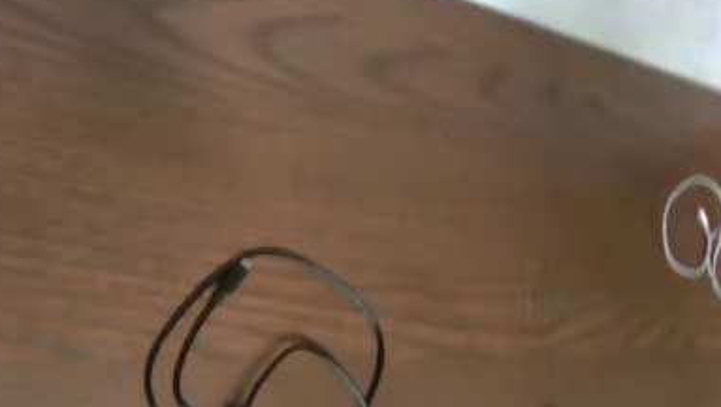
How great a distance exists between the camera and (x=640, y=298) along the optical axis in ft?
2.162

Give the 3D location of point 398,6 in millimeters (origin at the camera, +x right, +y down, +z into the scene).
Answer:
(34, -182, 579)

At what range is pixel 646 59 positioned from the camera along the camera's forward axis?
77.9cm

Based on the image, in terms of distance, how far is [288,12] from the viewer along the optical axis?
0.510 m

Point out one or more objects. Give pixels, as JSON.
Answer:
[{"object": "white cable", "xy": [718, 247]}]

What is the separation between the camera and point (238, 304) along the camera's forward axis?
0.419 meters

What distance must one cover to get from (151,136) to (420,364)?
269 mm

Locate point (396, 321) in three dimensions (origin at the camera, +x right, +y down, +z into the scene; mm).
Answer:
(28, 94, 485)

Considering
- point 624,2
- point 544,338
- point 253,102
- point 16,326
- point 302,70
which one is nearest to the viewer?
point 16,326

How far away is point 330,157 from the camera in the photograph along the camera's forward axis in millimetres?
494

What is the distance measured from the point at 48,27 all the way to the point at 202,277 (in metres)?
0.194

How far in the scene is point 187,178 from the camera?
0.425 metres

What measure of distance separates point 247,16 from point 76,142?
173 millimetres

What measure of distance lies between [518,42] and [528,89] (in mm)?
53

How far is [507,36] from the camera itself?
653mm

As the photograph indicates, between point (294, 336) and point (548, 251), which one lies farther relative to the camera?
point (548, 251)

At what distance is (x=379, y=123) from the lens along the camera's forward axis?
0.531 meters

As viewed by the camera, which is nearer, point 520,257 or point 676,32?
point 520,257
